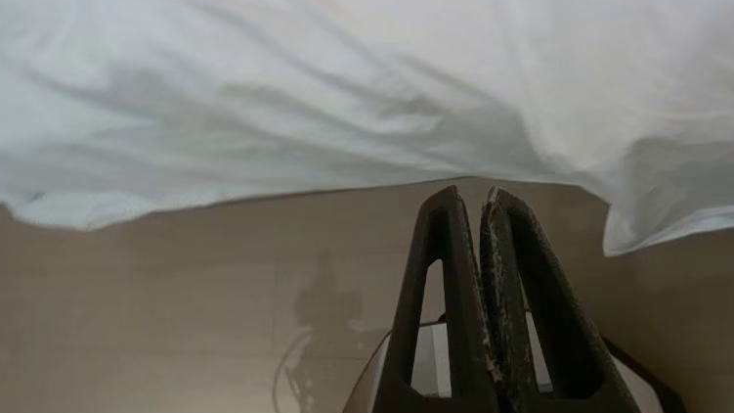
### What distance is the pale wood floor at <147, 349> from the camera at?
151.2 cm

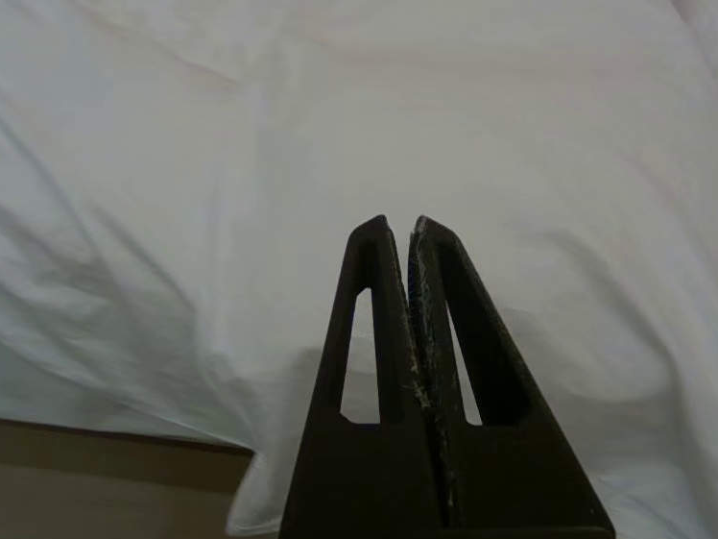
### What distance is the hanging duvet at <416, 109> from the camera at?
43.5 cm

